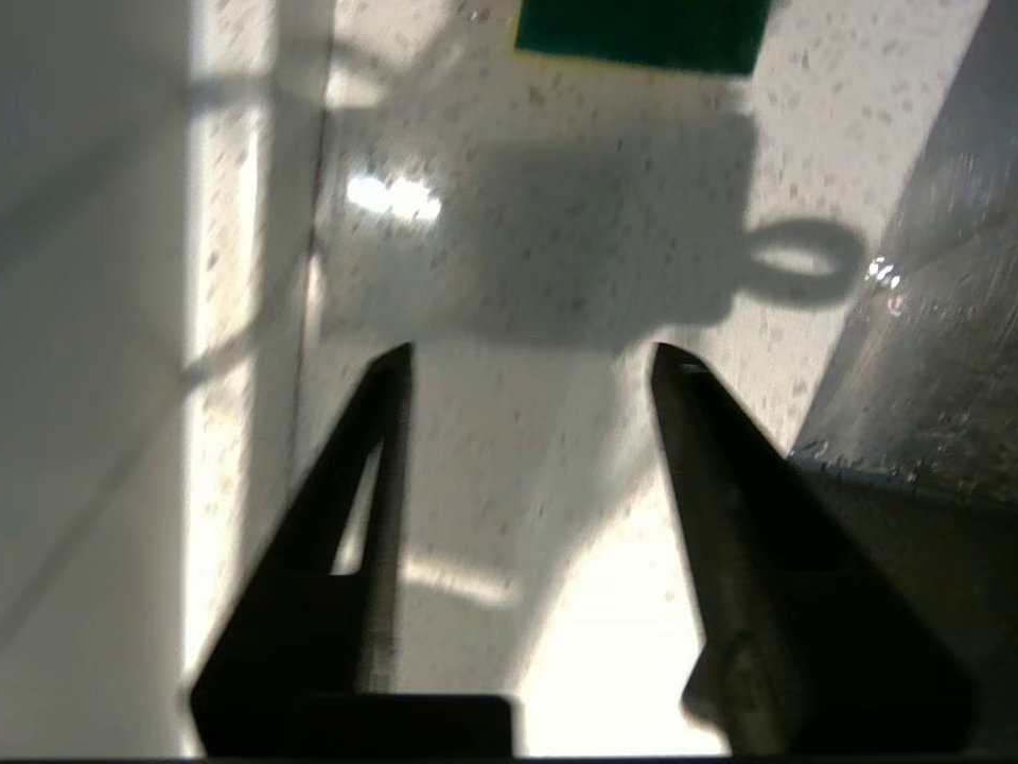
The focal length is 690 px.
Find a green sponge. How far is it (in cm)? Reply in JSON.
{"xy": [698, 35], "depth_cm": 14.4}
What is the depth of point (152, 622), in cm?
18.3
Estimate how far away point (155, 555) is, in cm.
17.5
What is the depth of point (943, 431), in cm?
43.8
